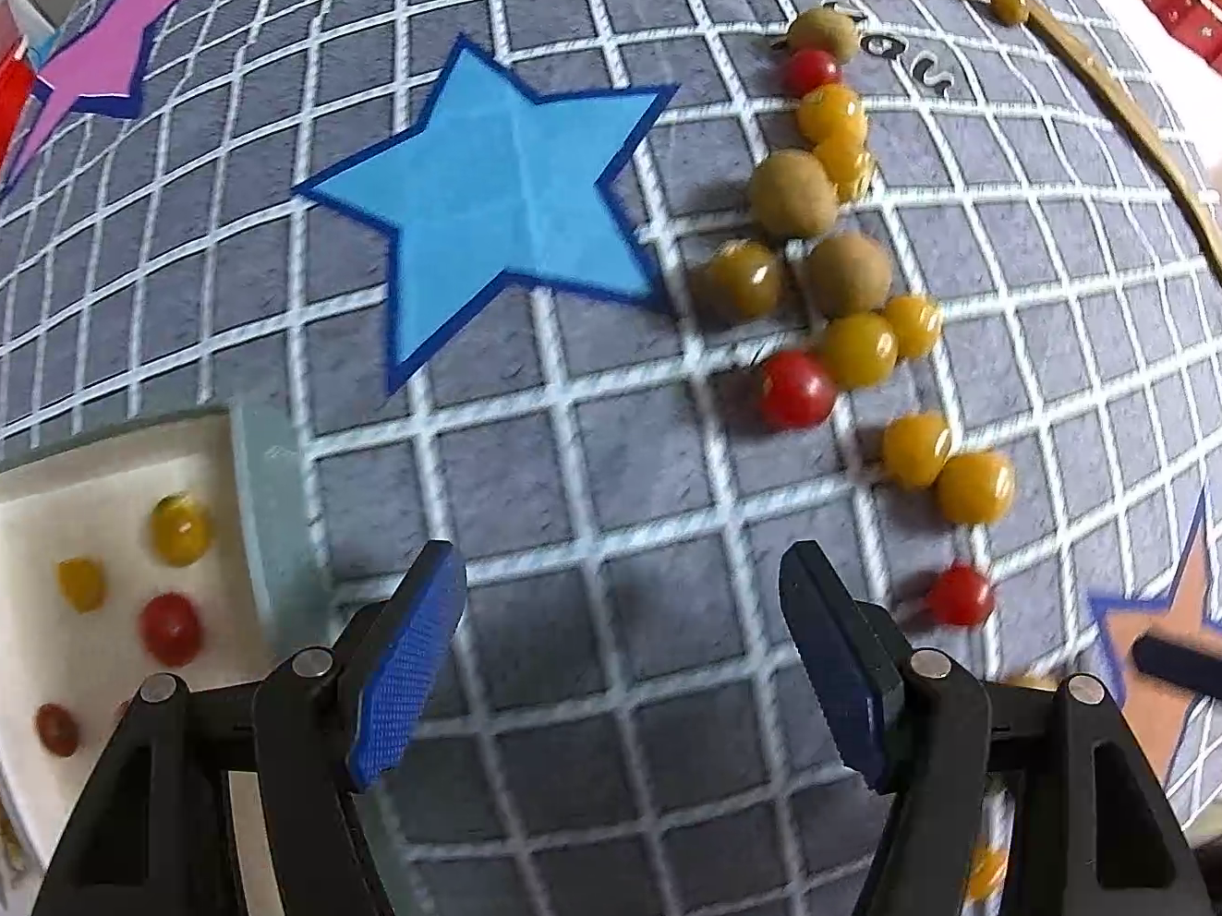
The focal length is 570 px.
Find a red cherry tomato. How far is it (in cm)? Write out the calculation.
Position in the image: (798, 392)
Opposite edges: (798, 351), (798, 427)
Apparent span = 427 - 351 = 76 px
Actual span ≈ 1.9 cm
Depth = focal length · actual span / apparent span = 570 · 1.9 / 76 = 14.2 cm
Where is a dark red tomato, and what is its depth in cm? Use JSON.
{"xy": [172, 634], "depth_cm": 11.7}
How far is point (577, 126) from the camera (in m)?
0.171
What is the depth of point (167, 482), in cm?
14.3
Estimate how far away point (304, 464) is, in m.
0.147
